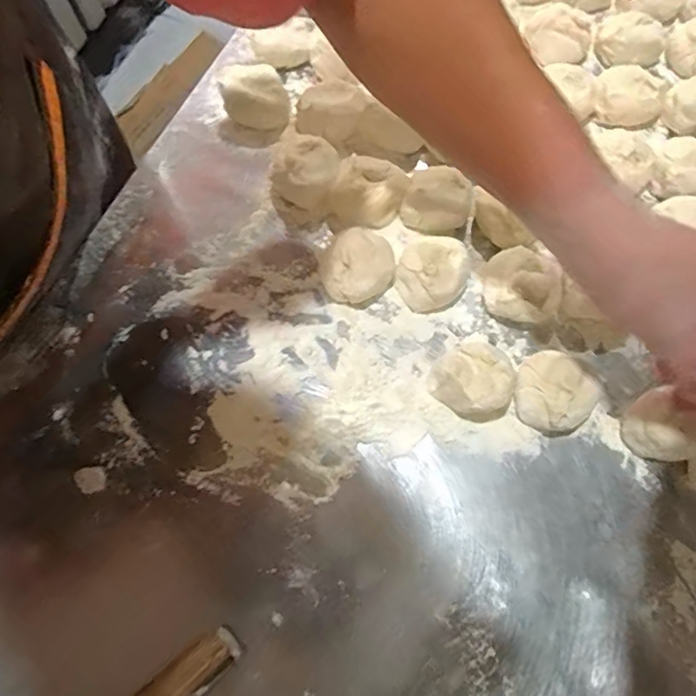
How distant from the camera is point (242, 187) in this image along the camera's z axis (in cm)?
43.3

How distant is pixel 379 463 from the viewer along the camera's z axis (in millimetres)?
364

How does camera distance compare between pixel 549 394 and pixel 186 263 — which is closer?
pixel 549 394

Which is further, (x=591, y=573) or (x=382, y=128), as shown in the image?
(x=382, y=128)

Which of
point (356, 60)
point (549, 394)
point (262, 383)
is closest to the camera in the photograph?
point (356, 60)

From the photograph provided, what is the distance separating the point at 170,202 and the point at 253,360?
149 millimetres

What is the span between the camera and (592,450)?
36.2 centimetres

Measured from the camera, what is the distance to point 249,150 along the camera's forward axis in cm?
44.8

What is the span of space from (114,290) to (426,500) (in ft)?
0.865

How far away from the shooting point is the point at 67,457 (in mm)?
368

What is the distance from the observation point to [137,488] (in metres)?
0.358

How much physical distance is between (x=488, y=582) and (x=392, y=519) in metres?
0.067

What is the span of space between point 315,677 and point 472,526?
0.125 metres

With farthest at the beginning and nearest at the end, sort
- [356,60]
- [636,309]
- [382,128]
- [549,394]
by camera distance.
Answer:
[382,128] > [549,394] > [356,60] > [636,309]

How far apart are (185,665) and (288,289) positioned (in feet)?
0.783

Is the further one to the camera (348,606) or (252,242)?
(252,242)

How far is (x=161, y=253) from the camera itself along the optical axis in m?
0.419

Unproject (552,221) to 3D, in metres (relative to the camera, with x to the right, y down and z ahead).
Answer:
(0.103, -0.064, 0.279)

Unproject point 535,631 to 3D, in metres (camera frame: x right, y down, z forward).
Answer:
(0.107, 0.162, 0.323)

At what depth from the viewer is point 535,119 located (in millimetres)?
266

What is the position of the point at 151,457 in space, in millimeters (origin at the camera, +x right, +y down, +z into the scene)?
(-127, 70, 366)

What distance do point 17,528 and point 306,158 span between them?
311 millimetres

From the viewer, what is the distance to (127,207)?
434 mm
